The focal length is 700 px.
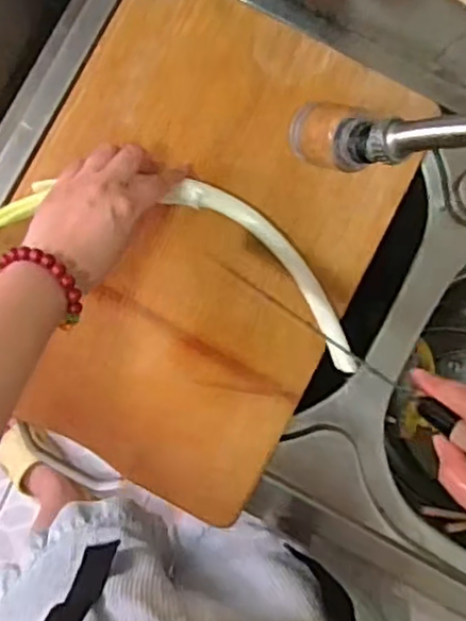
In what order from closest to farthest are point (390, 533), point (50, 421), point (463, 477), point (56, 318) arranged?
point (463, 477) → point (56, 318) → point (50, 421) → point (390, 533)

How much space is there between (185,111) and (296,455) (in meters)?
0.312

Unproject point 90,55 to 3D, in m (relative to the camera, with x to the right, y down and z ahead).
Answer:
(-0.122, -0.219, 0.571)

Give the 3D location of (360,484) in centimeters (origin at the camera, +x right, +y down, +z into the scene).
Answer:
(10.6, 14.5, 63.3)

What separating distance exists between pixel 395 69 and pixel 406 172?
0.307ft

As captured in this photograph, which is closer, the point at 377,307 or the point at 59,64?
the point at 59,64

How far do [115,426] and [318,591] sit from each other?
191mm

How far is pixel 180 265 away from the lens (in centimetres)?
56.7

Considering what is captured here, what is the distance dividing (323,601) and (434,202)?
0.333m

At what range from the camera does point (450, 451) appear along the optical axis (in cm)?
41.0

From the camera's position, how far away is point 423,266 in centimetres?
62.9

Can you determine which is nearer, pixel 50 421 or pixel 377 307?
pixel 50 421

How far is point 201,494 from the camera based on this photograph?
581 millimetres

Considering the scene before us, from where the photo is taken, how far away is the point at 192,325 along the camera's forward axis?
0.567m

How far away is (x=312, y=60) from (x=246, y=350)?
251 mm

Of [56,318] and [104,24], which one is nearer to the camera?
[56,318]

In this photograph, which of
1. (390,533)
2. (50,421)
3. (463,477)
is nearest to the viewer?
(463,477)

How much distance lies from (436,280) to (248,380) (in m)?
0.189

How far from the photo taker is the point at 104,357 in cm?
57.2

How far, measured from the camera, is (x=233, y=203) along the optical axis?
562 mm

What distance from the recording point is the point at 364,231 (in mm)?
583

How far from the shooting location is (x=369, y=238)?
58.4cm

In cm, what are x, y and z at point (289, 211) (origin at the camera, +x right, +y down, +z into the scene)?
(4.6, -8.4, 58.4)
